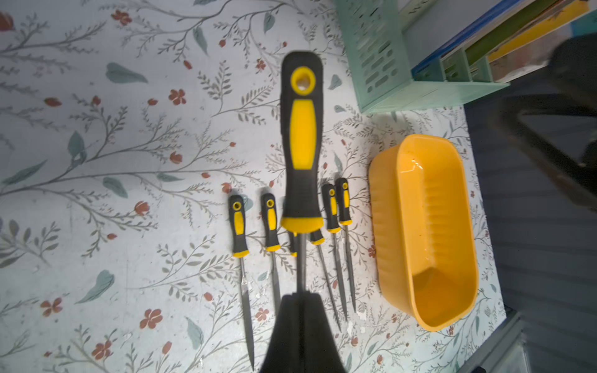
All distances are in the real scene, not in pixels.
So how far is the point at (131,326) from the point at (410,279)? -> Approximately 0.287 m.
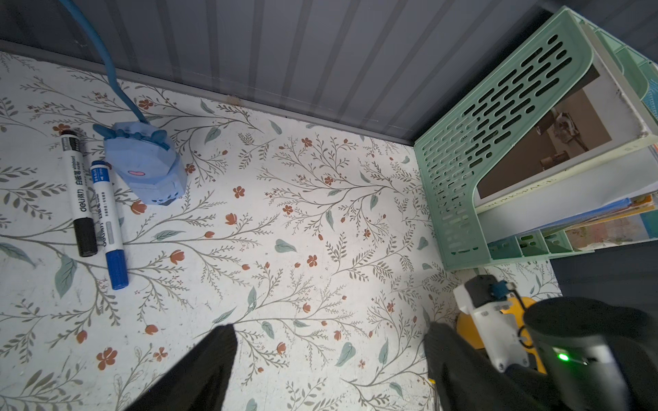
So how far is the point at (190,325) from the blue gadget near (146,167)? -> Approximately 0.166 m.
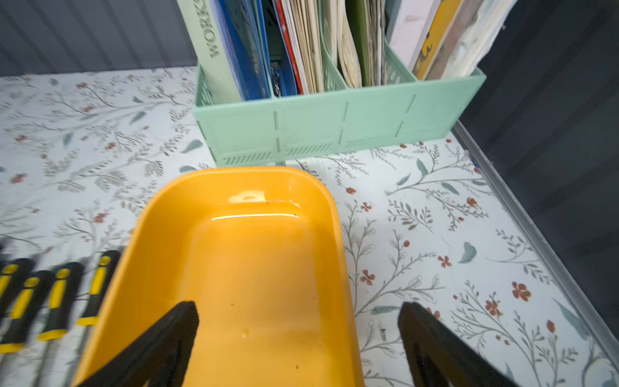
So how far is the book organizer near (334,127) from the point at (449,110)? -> Approximately 0.151 m.
